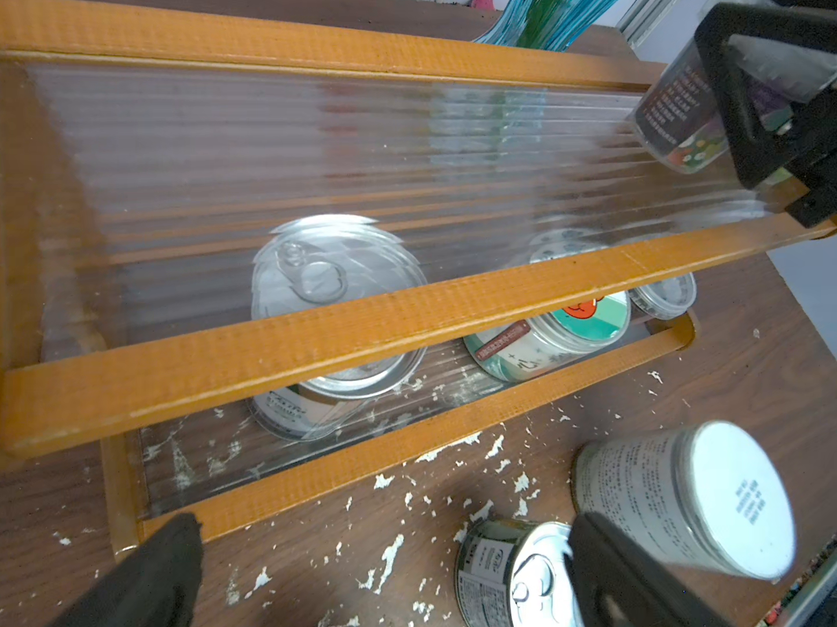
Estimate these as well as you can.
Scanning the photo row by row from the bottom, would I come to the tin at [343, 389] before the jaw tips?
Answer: No.
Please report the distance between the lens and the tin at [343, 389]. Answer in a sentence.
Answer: The camera is 14.3 cm from the tin at [343, 389].
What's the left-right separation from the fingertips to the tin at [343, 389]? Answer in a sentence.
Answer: It comes to 1.4 cm to the left.
